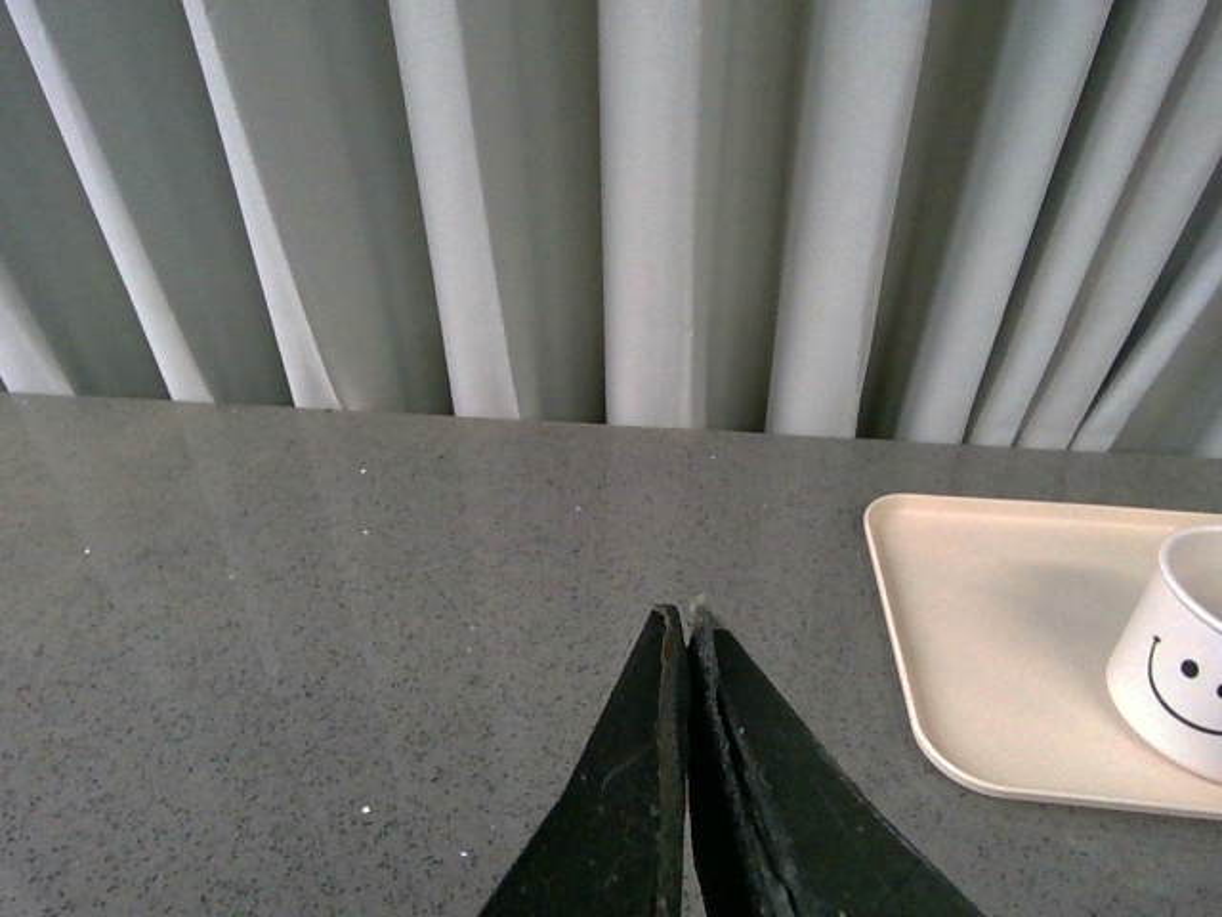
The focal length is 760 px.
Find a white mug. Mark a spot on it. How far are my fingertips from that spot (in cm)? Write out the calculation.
Where the fingertips would meet: pixel (676, 630), depth ≈ 10.2 cm
White mug: pixel (1165, 667), depth ≈ 34.4 cm
Ahead = object depth - fingertip depth = 34.4 - 10.2 = 24.2 cm
Right of the fingertips ≈ 24.5 cm
Down from the fingertips ≈ 6.9 cm
Distance = sqrt(ahead^2 + right^2 + down^2) = sqrt(24.2^2 + 24.5^2 + 6.9^2) = 35.1 cm
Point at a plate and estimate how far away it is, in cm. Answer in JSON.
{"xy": [1012, 597], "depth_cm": 45.4}
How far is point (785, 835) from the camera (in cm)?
6.2
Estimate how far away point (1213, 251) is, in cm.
48.8
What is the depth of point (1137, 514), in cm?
51.0
